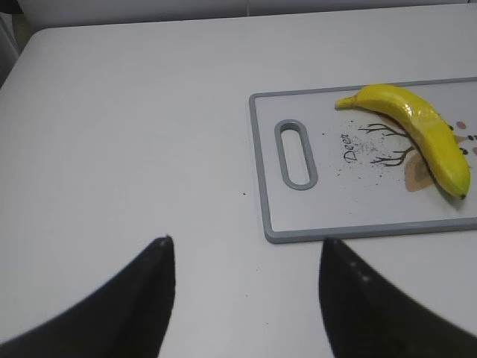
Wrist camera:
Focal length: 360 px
**Question:** How far is the board at <261, 187> laterally from where the fingertips are? A rough figure will do. Use a full sentence.
**Answer:** The off-center distance of the board at <261, 187> from the gripper centerline is 0.02m to the right.

**Question:** What forward advance puts the fingertips level with the board at <261, 187>? A rough figure will do. Use a full sentence.
**Answer:** In the pointing direction, the distance still to close between the jaws and the board at <261, 187> is 0.27m.

